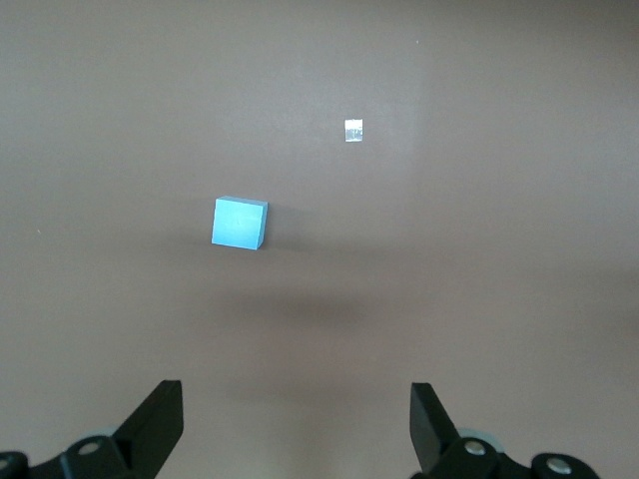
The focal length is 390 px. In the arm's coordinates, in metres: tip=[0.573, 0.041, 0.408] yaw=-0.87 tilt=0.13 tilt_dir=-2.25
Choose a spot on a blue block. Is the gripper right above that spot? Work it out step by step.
Blue block: at (238, 217)
Spot straight below the gripper: (308, 225)
Error right in the image ≈ -0.091 m
Error up in the image ≈ 0.023 m
Image right, in the arm's axes = (cos(yaw), sin(yaw)) = (cos(-0.87), sin(-0.87)) = (0.645, -0.764)
Image up, in the arm's axes = (-sin(yaw), cos(yaw)) = (0.764, 0.645)
Move = error right * image right + error up * image up = -0.091 * (0.645, -0.764) + 0.023 * (0.764, 0.645) = (-0.041, 0.084) m
Target = tip + move = (0.573, 0.041) + (-0.041, 0.084) = (0.532, 0.125) m
Length of the move = sqrt((-0.041)^2 + 0.084^2) = 0.093 m
Lined up (within 0.02 m)? 0.093 >= 0.02, so no
